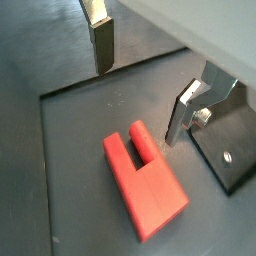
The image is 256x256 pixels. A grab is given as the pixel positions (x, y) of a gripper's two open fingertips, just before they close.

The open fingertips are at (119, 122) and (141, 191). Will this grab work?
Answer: No

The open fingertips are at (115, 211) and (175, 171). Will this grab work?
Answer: Yes

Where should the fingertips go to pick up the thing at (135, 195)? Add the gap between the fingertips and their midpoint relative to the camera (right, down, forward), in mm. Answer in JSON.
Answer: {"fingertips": [[111, 197], [167, 158]], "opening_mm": 85, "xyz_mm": [20, 46, 200]}

